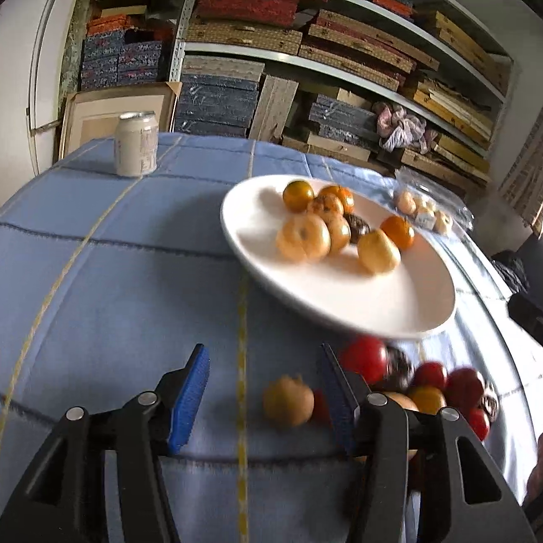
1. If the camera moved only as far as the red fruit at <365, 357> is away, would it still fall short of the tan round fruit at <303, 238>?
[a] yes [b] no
a
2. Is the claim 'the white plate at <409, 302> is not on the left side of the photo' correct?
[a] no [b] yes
b
